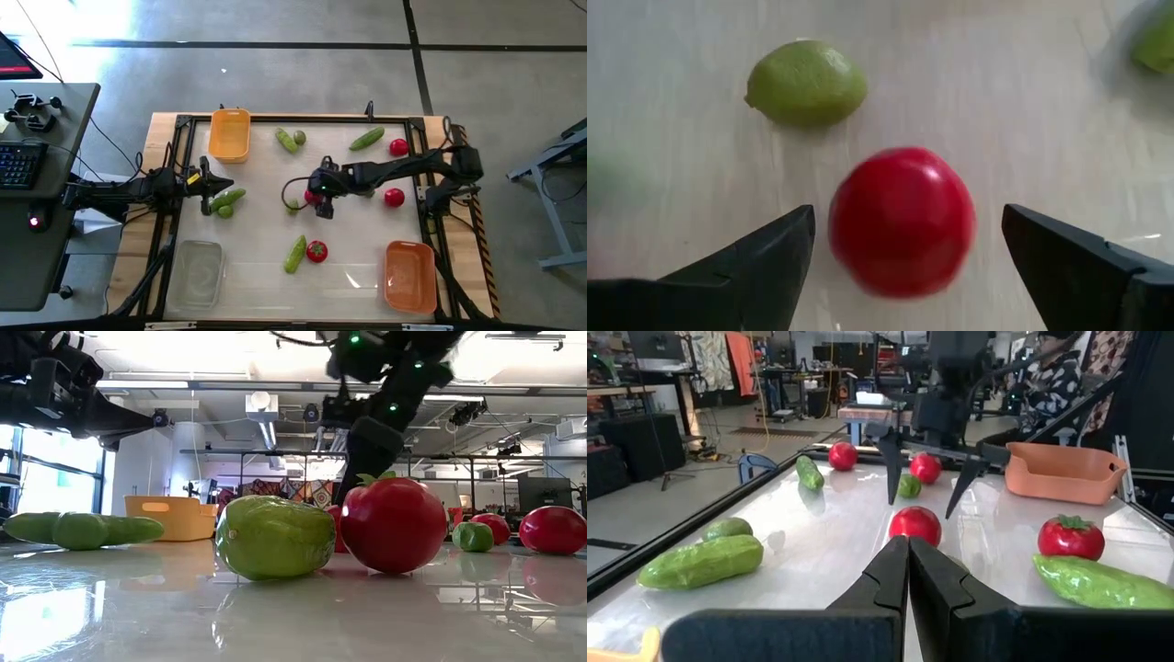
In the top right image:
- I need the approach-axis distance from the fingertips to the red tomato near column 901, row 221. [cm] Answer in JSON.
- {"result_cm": 0.8}
